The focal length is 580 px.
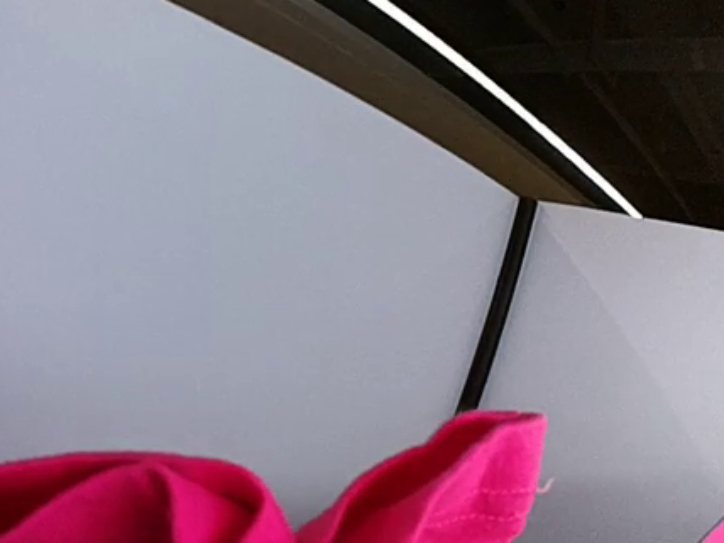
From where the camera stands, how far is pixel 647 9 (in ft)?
7.790

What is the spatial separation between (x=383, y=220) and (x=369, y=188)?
0.196 ft

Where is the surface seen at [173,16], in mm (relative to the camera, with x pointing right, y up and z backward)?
(-220, 308, -625)

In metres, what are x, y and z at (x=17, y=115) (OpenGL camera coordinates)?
(-0.366, 0.168, -0.530)

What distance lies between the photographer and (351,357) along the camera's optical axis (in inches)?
36.05

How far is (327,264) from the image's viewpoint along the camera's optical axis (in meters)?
0.849

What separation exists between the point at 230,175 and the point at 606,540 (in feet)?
2.801

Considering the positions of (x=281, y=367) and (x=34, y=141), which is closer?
(x=34, y=141)

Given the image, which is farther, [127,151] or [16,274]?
[127,151]

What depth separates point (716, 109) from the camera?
294.3 centimetres

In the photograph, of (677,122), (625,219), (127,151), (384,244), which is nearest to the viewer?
(127,151)

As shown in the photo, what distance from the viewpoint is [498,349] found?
3.752 ft

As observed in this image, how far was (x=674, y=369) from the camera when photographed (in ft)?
2.883

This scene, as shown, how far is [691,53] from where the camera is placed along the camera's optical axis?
2444 millimetres

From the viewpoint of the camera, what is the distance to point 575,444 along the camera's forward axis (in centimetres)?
97.4

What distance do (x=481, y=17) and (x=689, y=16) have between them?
107.9 cm

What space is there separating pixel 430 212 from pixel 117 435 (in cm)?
60.6

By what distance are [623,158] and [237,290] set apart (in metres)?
3.514

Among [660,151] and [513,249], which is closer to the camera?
[513,249]

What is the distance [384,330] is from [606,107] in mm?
2779

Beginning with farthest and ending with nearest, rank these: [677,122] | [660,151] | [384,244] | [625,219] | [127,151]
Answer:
[660,151] > [677,122] > [625,219] > [384,244] > [127,151]

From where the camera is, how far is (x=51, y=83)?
54.7cm

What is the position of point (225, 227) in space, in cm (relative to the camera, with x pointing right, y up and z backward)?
(-17.4, 5.6, -72.6)
